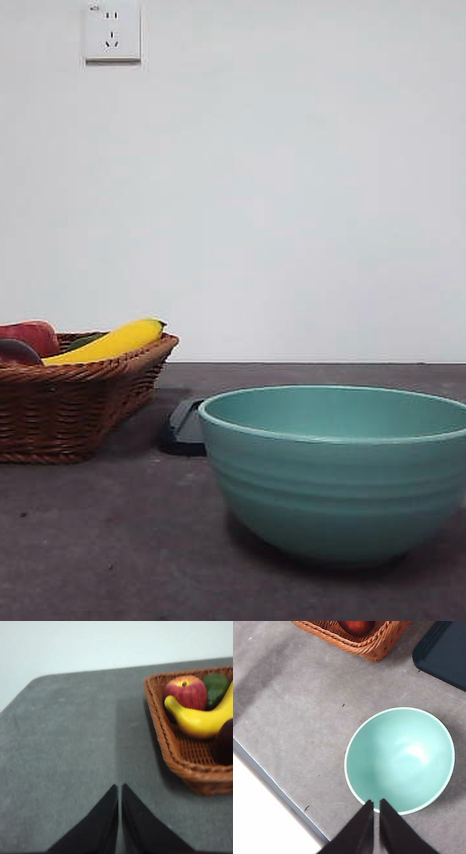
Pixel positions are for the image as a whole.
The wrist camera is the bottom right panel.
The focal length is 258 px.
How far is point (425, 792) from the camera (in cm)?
29.3
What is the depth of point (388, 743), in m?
0.330
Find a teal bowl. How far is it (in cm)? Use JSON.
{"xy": [399, 760], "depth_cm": 33.0}
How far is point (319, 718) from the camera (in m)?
0.402
